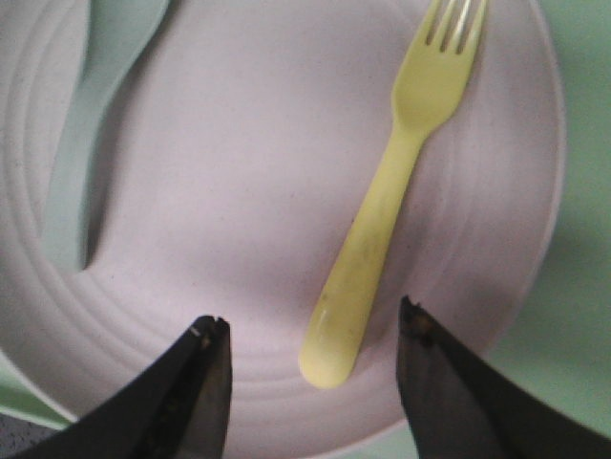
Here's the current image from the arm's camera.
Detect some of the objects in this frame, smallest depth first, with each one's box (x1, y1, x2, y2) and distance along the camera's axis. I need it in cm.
- yellow plastic fork: [299, 0, 487, 388]; 17.8 cm
- gray plastic utensil: [41, 0, 171, 271]; 18.2 cm

